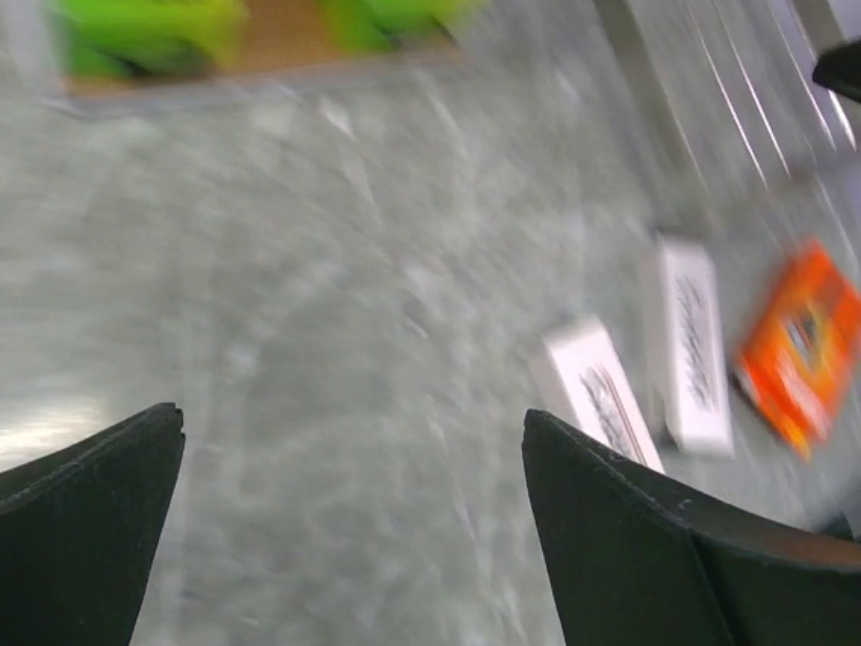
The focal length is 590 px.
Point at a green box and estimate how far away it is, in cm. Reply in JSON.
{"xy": [123, 29], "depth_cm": 31.0}
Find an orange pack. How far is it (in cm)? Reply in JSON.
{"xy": [795, 365], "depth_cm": 53.0}
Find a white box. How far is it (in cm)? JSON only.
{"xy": [687, 406], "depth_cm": 45.1}
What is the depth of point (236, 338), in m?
0.36
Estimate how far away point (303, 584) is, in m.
0.35
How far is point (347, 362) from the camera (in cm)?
38.6
